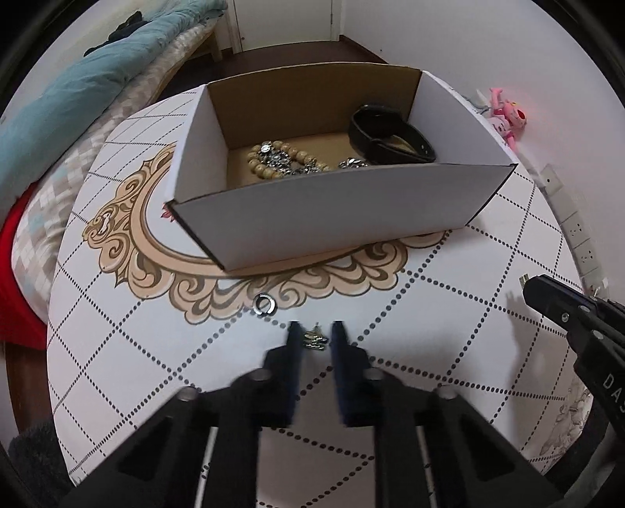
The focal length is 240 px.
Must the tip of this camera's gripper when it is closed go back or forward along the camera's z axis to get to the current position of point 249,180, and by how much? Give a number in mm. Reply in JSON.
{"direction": "forward", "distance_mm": 35}

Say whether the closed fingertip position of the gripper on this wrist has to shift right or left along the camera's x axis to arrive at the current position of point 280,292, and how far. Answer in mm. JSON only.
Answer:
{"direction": "left", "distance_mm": 19}

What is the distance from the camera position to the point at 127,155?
0.645 feet

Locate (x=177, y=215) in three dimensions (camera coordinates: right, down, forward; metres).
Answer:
(-0.055, -0.020, 0.084)

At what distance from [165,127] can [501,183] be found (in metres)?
0.330

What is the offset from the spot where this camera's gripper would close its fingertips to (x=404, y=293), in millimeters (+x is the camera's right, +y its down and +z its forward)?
(54, -18, 5)

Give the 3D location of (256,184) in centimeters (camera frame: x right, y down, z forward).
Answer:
(-2.0, -2.9, 8.0)

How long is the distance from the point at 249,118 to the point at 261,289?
0.131 m

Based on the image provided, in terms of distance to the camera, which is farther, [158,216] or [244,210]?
[158,216]

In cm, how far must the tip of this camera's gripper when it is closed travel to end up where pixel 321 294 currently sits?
1.9

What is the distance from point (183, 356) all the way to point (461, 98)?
0.819ft

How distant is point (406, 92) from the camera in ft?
0.500

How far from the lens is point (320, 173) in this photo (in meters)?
0.082

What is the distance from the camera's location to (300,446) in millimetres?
102

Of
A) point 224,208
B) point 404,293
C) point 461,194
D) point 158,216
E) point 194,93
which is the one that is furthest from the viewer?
point 194,93

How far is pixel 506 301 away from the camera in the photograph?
0.131 metres

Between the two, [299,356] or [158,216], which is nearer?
[299,356]

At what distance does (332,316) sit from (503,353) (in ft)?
0.404

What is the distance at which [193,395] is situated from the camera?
0.066 meters

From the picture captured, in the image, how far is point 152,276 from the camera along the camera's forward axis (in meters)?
0.140

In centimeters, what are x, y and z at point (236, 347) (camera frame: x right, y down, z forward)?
(-4.4, 4.6, 12.4)

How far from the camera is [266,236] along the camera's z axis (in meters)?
0.114

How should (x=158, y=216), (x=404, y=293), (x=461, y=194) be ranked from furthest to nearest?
(x=158, y=216) → (x=404, y=293) → (x=461, y=194)

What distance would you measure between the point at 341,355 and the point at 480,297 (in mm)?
108

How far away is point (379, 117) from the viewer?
0.537 feet

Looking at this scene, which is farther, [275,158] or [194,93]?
[194,93]

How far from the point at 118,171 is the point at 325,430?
30.9 cm
